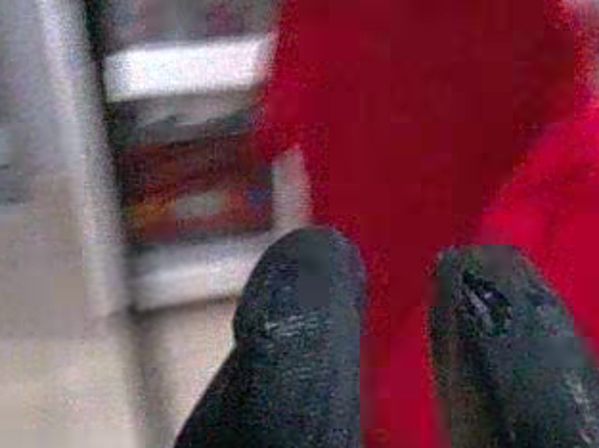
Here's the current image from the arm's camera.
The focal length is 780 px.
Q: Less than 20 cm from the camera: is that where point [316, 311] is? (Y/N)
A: Y
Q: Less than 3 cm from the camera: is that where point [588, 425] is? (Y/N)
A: N
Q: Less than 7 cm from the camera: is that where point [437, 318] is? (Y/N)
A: N
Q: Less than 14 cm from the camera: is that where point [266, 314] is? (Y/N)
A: Y
